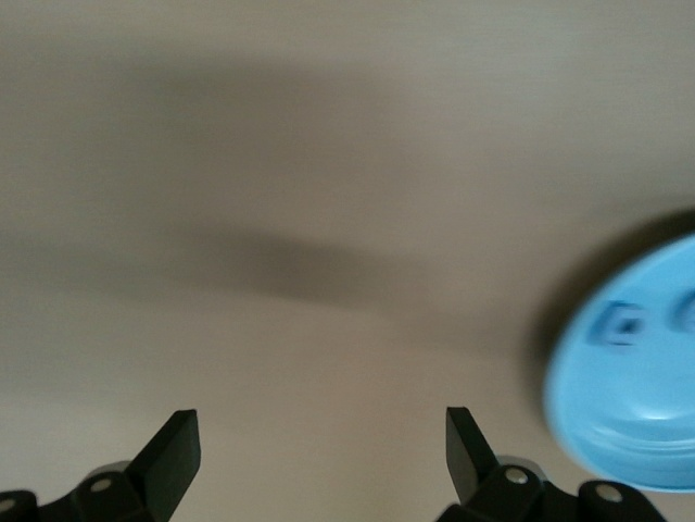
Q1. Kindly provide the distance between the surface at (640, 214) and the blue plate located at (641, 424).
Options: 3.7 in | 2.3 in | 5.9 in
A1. 5.9 in

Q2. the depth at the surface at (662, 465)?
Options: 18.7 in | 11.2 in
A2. 11.2 in

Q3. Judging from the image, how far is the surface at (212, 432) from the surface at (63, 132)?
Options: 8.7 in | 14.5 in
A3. 8.7 in

